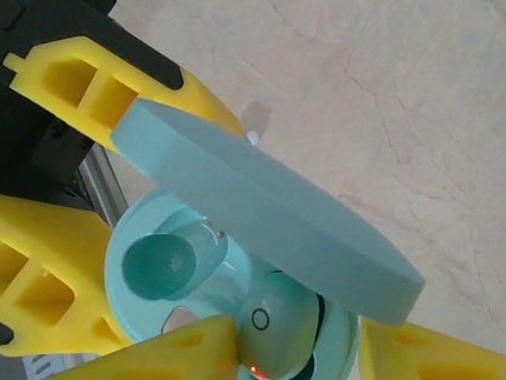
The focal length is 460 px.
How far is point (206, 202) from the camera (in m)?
0.06
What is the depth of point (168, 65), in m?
0.11
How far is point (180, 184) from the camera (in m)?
0.07
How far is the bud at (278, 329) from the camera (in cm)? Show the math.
Physical span ≈ 1.5 cm
Opposite edges: (242, 319), (315, 339)
Span in pixels = √((315 − 242)² + (339 − 319)²) = 76 px
Distance = focal length × physical span ÷ span in pixels = 460 × 1.5 ÷ 76 = 9.1 cm
